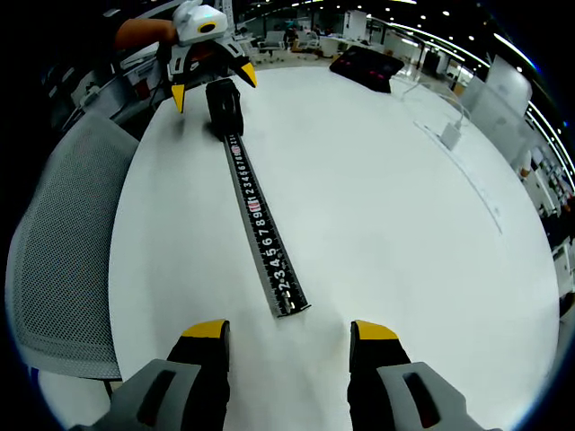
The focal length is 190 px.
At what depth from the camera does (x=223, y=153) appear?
23.2 centimetres

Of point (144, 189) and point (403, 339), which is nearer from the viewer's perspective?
point (403, 339)

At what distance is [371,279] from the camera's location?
0.154 m

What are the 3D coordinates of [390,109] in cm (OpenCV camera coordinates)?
(21.8, -25.9, 31.0)

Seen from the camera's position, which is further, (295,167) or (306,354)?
(295,167)

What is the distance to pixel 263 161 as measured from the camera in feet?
0.724

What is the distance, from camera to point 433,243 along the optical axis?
168mm

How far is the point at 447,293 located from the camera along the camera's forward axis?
0.141 metres

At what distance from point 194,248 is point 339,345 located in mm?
157

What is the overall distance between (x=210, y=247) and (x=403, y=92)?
64.0cm

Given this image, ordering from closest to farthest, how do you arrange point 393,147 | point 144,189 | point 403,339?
point 403,339
point 144,189
point 393,147

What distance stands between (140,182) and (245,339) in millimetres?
262

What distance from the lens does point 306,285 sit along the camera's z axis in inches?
6.02

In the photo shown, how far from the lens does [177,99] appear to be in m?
0.199

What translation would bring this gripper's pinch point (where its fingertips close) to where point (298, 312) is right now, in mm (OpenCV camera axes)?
(3, 6, 16)

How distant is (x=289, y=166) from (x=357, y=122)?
0.162 metres

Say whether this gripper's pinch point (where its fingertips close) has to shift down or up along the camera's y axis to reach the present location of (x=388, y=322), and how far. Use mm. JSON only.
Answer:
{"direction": "down", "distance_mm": 20}

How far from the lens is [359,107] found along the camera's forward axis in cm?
29.9

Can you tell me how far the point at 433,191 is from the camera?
203 millimetres

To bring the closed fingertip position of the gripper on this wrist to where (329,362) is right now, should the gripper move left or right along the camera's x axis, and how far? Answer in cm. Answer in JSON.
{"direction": "right", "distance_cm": 2.7}

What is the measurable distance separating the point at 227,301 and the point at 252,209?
0.088 metres

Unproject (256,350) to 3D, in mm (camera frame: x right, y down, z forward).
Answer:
(-26, 97, 127)

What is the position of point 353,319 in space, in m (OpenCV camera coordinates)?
(0.053, 0.075, 0.138)

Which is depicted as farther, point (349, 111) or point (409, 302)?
point (349, 111)

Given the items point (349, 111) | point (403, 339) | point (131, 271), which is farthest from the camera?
point (349, 111)

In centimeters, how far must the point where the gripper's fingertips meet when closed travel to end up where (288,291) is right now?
2.0

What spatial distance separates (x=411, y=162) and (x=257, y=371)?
1.036ft
